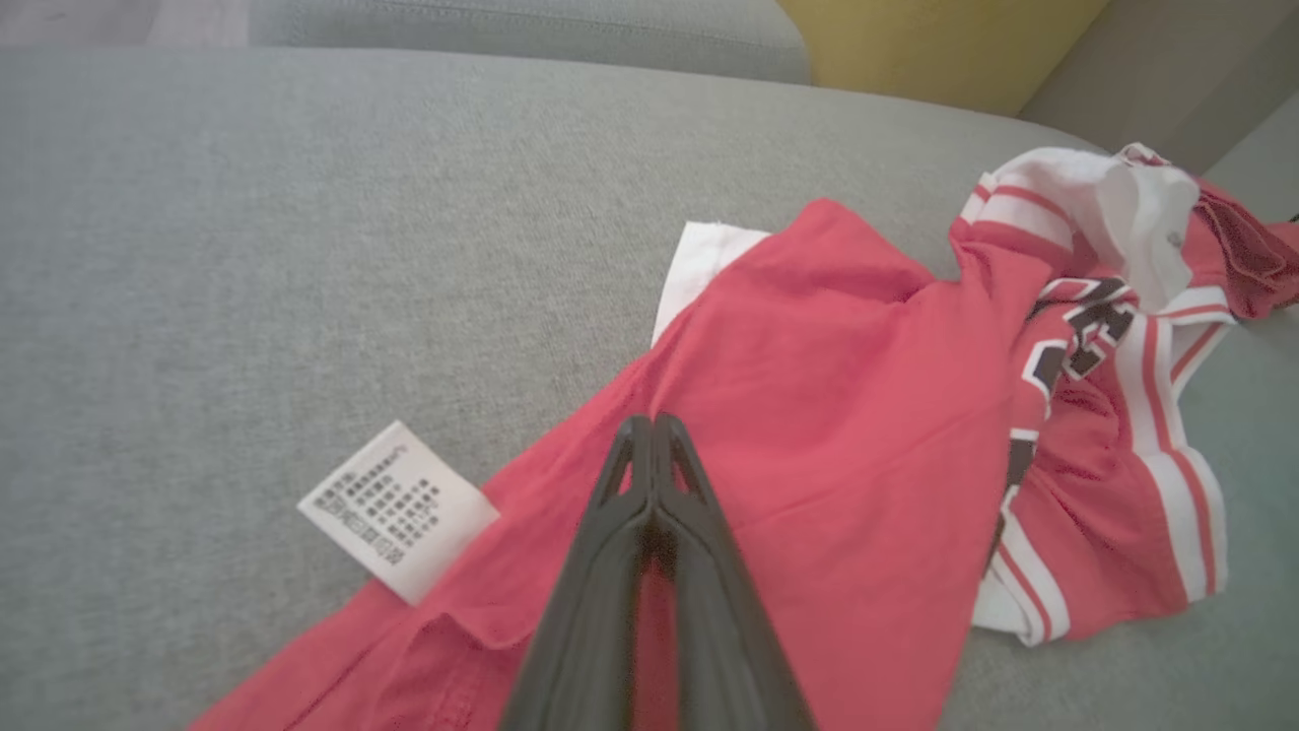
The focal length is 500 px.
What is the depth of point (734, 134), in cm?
26.7
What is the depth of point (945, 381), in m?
0.14
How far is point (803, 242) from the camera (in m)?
0.18
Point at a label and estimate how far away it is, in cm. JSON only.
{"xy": [398, 509], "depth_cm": 10.4}
